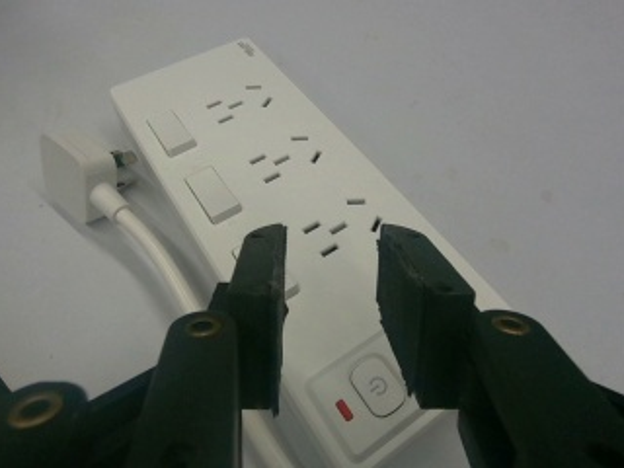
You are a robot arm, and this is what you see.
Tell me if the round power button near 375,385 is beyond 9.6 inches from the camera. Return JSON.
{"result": false}
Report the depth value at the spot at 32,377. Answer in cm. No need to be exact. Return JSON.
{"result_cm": 16}
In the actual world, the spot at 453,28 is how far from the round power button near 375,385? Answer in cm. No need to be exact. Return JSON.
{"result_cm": 26}
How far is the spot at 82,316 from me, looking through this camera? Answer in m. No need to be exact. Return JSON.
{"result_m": 0.17}
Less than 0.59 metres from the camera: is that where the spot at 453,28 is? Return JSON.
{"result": true}
